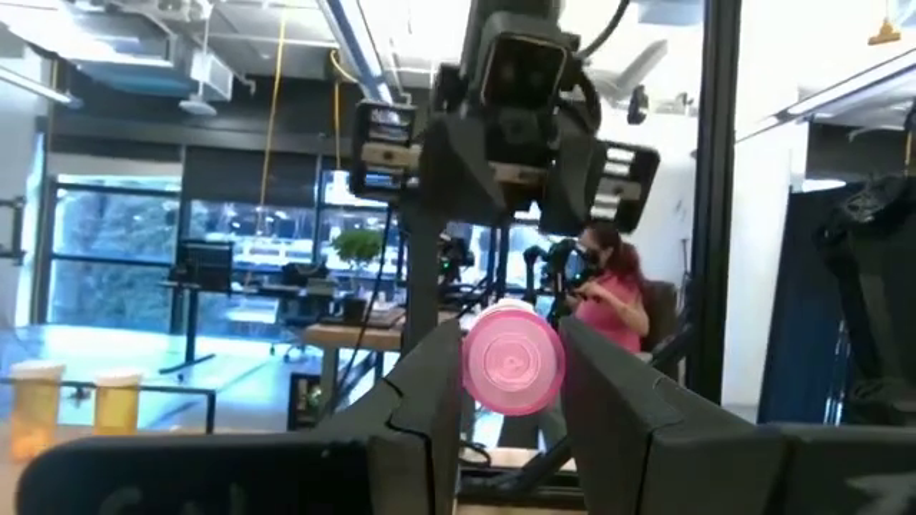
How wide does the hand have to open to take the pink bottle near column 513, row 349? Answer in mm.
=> 22 millimeters wide.
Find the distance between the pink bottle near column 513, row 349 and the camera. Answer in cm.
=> I'd estimate 9.6 centimeters.
